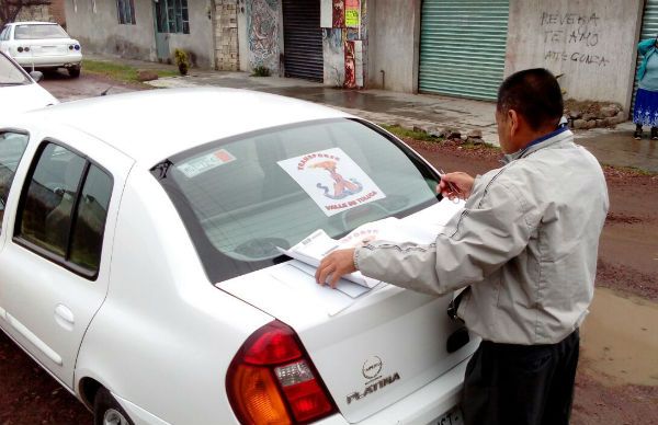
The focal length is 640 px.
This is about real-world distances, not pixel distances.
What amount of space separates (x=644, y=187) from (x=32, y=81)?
7.96 m

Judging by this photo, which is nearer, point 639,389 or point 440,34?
point 639,389

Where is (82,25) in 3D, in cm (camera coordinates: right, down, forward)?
(-1121, -851, 2933)

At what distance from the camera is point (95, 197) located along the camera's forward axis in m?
2.69

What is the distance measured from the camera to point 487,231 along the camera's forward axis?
78.2 inches

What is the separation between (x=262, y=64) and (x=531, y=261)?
1804 centimetres

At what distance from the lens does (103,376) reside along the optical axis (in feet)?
8.11

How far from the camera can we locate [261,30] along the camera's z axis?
19.0 meters

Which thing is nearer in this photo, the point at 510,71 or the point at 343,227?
the point at 343,227

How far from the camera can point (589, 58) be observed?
1177 centimetres

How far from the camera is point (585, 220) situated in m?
2.10

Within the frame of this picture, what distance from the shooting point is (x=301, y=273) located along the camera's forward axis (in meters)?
2.32

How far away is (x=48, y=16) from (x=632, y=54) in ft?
107

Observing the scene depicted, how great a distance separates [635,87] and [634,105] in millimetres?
871

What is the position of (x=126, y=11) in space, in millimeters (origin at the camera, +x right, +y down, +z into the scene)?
(-8096, -8052, 25781)

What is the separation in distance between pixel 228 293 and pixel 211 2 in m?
20.0

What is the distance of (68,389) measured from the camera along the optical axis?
289 cm

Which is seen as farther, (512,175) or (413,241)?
(413,241)

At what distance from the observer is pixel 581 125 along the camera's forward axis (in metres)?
11.0

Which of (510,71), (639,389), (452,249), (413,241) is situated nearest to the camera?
(452,249)

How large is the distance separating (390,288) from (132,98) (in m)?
1.96

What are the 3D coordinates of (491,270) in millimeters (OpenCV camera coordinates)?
(515, 182, 2037)

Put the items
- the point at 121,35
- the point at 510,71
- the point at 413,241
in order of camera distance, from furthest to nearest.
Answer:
the point at 121,35, the point at 510,71, the point at 413,241
